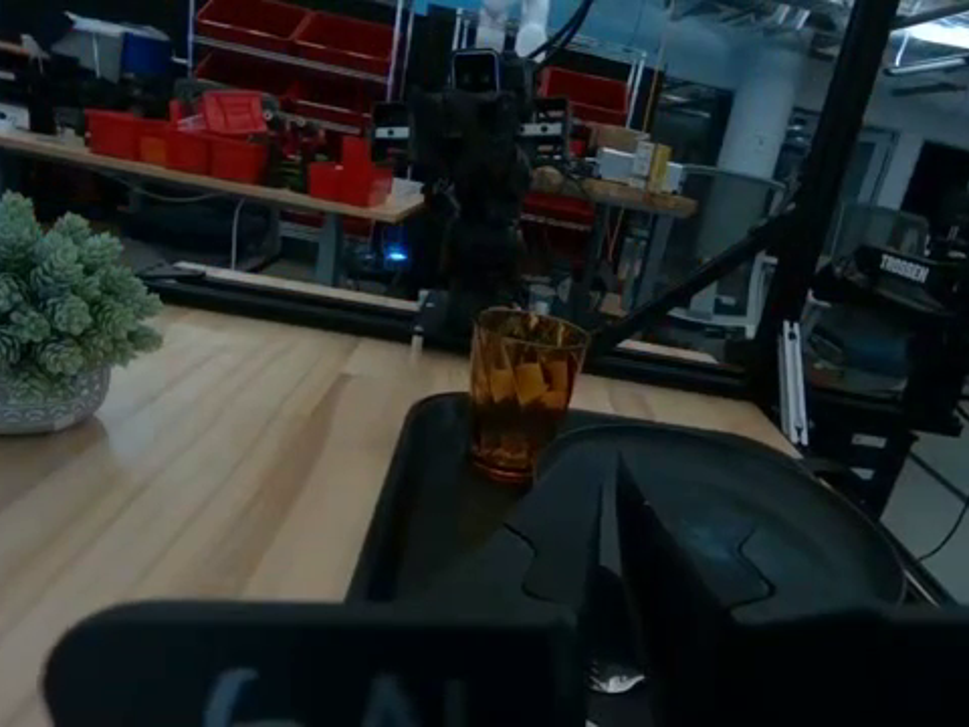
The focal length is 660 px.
Query: Work out how far the gripper fingertips are from the cup located at <527, 346>. (in cm) No need to be exact. Format: JSON
Result: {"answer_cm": 35}
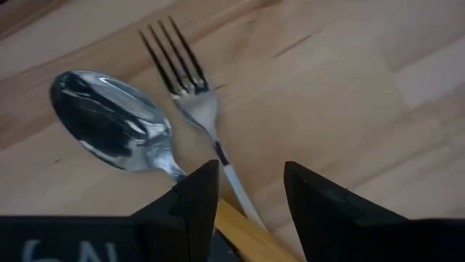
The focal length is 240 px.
Query: Work out how far the gripper fingertips are from the spoon located at <110, 116>. (in cm) No need to be exact. Format: JSON
Result: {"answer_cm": 8}
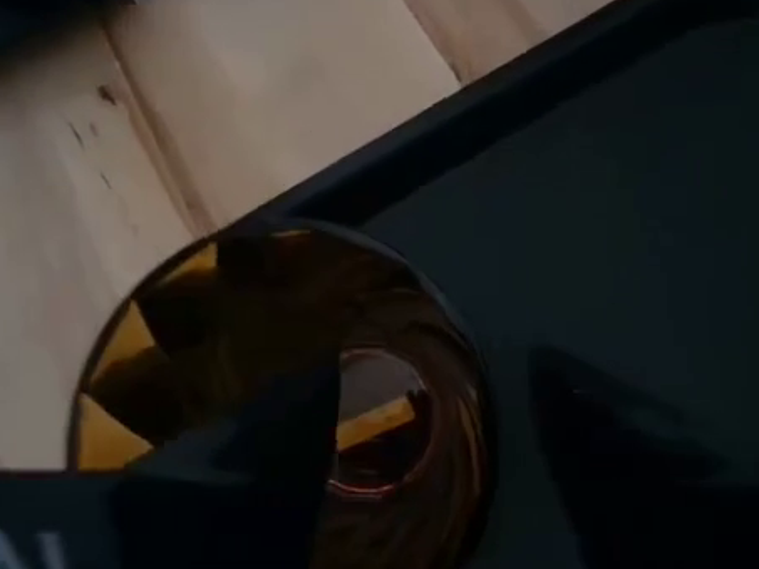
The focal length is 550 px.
Query: Work out how far the gripper fingertips are from the tray located at <650, 199>. (in cm) No need to be exact. Format: JSON
Result: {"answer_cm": 16}
